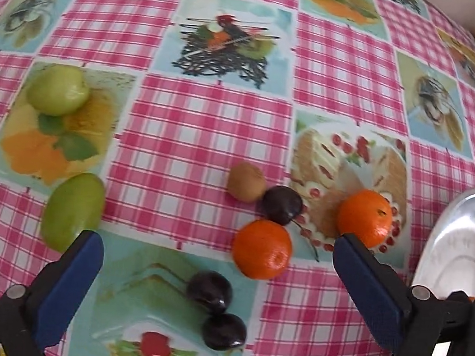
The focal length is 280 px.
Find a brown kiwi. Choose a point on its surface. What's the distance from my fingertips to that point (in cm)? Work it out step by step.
Where the fingertips would meet: at (215, 223), depth ≈ 13.1 cm
Brown kiwi: at (247, 180), depth ≈ 16.8 cm
Forward = object depth - fingertip depth = 16.8 - 13.1 = 3.7 cm
Right of the fingertips ≈ 1.9 cm
Down from the fingertips ≈ -1.7 cm
Distance = sqrt(forward^2 + right^2 + down^2) = sqrt(3.7^2 + 1.9^2 + (-1.7)^2) = 4.5 cm
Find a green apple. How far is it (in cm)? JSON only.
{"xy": [58, 90], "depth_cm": 17.1}
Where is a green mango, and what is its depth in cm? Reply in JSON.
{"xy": [72, 210], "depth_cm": 14.3}
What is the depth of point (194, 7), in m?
0.250
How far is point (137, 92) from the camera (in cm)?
20.9
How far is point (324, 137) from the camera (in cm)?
20.6
